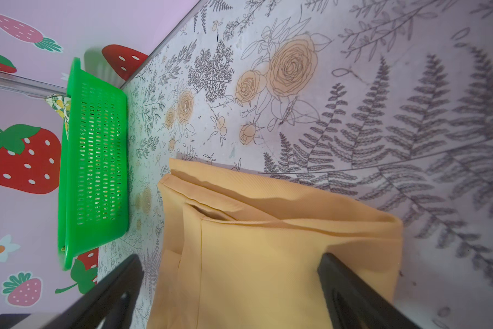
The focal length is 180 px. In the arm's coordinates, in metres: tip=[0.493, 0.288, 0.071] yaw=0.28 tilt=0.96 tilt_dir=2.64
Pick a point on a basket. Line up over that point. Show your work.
Basket: at (92, 183)
Going straight down, the gripper lands at: (274, 249)
Gap right in the image ≈ -0.337 m
Gap up in the image ≈ 0.047 m
Image right, in the arm's axes = (cos(yaw), sin(yaw)) = (cos(0.28), sin(0.28)) = (0.961, 0.276)
Image up, in the arm's axes = (-sin(yaw), cos(yaw)) = (-0.276, 0.961)
Move = gap right × image right + gap up × image up = -0.337 × (0.961, 0.276) + 0.047 × (-0.276, 0.961) = (-0.337, -0.048) m
Goal = tip + move = (0.493, 0.288) + (-0.337, -0.048) = (0.156, 0.240) m
Distance to move = √((-0.337)² + (-0.048)²) = 0.340 m
Lined up before the move (within 0.02 m)? 0.340 ≥ 0.02, so no
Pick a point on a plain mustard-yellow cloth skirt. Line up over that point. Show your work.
Plain mustard-yellow cloth skirt: at (251, 229)
Going straight down, the gripper lands at: (274, 249)
Gap right in the image ≈ -0.018 m
Gap up in the image ≈ 0.010 m
Image right, in the arm's axes = (cos(yaw), sin(yaw)) = (cos(0.28), sin(0.28)) = (0.961, 0.276)
Image up, in the arm's axes = (-sin(yaw), cos(yaw)) = (-0.276, 0.961)
Move = gap right × image right + gap up × image up = -0.018 × (0.961, 0.276) + 0.010 × (-0.276, 0.961) = (-0.020, 0.005) m
Goal = tip + move = (0.493, 0.288) + (-0.020, 0.005) = (0.473, 0.293) m
Distance to move = √((-0.020)² + 0.005²) = 0.021 m
Lined up before the move (within 0.02 m)? 0.021 ≥ 0.02, so no
